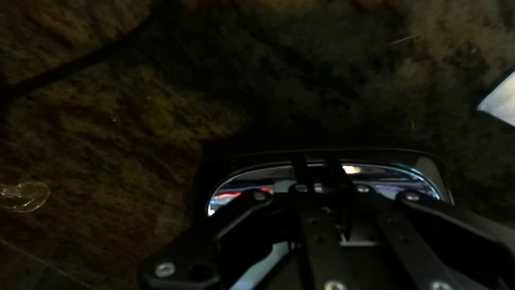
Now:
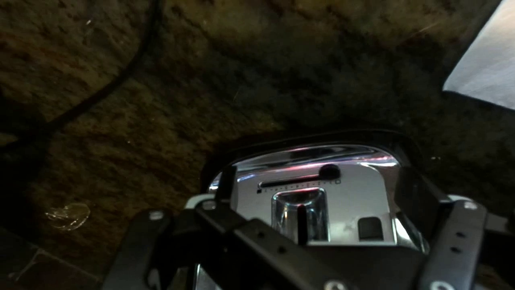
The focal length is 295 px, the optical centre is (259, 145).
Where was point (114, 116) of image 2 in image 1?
[101, 88]
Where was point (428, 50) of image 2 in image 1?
[474, 65]
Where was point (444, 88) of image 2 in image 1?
[479, 108]
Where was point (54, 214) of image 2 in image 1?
[3, 192]
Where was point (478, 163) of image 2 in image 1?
[481, 183]
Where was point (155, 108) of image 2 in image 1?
[154, 85]
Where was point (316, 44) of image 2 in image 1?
[361, 40]
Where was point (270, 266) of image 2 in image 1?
on the gripper
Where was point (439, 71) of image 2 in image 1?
[477, 89]
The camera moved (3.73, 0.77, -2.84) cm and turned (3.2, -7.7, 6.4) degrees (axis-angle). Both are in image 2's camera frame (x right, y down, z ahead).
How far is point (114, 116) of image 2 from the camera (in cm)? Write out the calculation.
In image 1: (101, 88)
Lens distortion: small
Without the rotation = (101, 88) rotated by (-3.2, 7.7, -6.4) degrees = (146, 122)
Disparity in x = 146 − 114 = 32 px
Pixels from centre = 146 − 259 = -113 px
Depth = (focal length × move right − pixels from centre × move ahead) / disparity = (295 × 3.73 − (-113) × (-2.84)) / 32 = (1100.35 − 320.92) / 32 = 779.43 / 32 = 24.4 cm
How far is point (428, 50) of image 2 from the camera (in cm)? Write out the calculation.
In image 1: (474, 65)
Lens distortion: small
Without the rotation = (474, 65) rotated by (-3.2, 7.7, -6.4) degrees = (526, 46)
Disparity in x = 526 − 428 = 98 px
Pixels from centre = 526 − 259 = 267 px
Depth = (focal length × move right − pixels from centre × move ahead) / disparity = (295 × 3.73 − 267 × (-2.84)) / 98 = (1100.35 − (-758.28)) / 98 = 1858.63 / 98 = 19.0 cm
